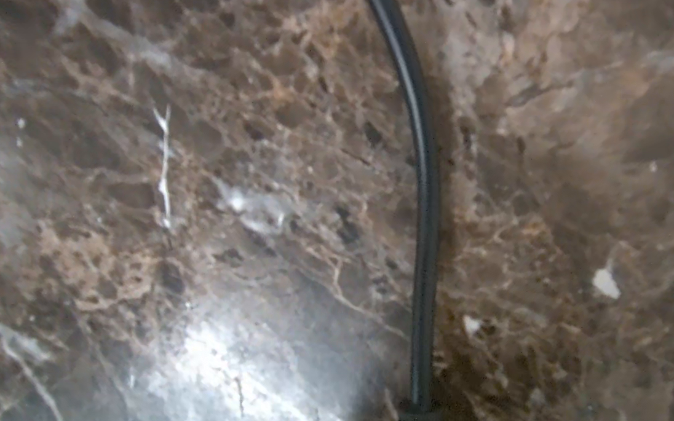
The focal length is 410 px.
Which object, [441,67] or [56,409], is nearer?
[441,67]

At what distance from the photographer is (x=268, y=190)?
102mm

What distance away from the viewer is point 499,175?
0.09m

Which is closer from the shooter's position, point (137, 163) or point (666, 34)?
point (666, 34)

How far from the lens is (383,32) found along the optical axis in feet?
0.29

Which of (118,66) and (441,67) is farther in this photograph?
(118,66)

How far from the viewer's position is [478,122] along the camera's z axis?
87mm

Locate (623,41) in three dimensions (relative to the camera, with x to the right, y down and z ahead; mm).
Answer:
(58, -32, 78)

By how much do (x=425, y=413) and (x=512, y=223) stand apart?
4.4cm

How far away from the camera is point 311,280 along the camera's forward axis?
3.94 inches

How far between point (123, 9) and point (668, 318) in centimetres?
13.6

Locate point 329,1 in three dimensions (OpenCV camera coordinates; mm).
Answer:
(0, -40, 96)

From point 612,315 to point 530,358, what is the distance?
0.067ft

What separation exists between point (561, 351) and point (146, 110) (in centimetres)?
10.8

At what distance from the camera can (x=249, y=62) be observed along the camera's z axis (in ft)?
0.33

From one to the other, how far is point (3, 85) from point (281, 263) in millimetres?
75

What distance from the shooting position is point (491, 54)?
0.282 feet

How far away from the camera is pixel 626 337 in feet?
0.26

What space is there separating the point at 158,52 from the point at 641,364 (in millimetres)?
127

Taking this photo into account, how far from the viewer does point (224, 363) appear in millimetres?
108

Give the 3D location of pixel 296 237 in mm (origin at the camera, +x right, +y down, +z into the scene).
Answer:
(-8, 6, 101)
